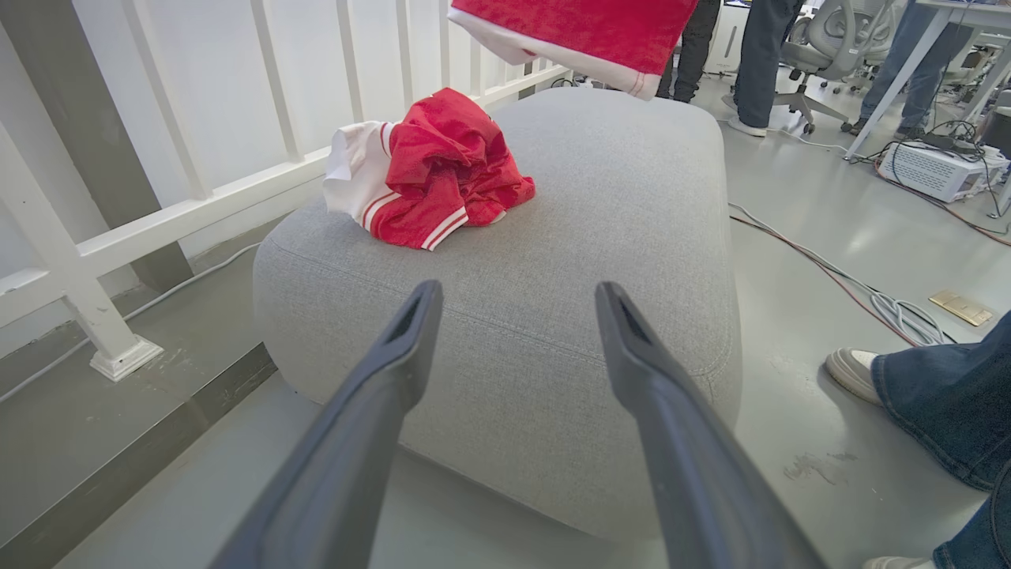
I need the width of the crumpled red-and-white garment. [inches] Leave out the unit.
4.4
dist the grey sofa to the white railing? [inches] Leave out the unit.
25.0
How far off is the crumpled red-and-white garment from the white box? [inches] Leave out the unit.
92.0
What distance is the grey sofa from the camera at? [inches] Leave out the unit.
16.2
